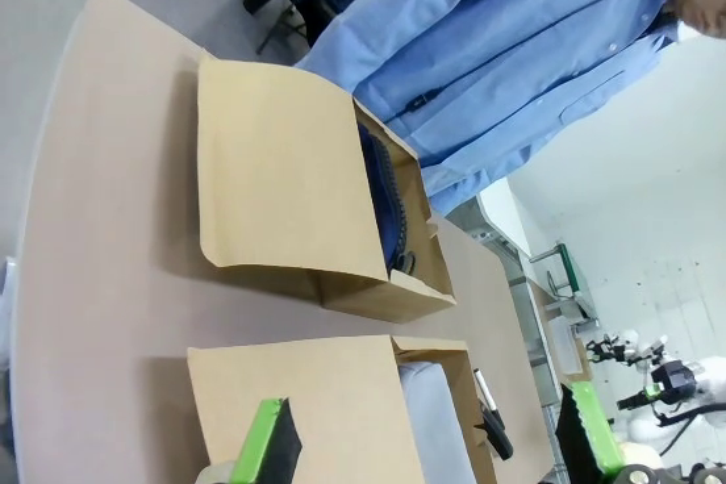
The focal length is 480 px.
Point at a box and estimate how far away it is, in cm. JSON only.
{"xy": [284, 197], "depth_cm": 39.5}
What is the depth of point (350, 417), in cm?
35.8
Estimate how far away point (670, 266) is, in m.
3.182
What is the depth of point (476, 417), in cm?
57.6
